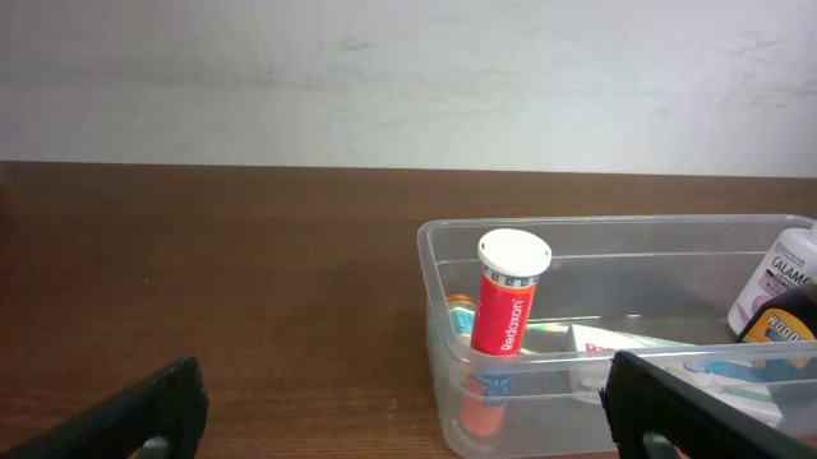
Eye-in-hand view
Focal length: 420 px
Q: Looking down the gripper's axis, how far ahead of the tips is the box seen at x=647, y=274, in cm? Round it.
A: 22 centimeters.
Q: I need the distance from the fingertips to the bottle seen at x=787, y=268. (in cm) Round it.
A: 34 centimeters.
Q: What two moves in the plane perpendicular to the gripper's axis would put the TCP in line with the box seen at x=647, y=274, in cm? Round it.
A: 19 centimeters right and 11 centimeters down.
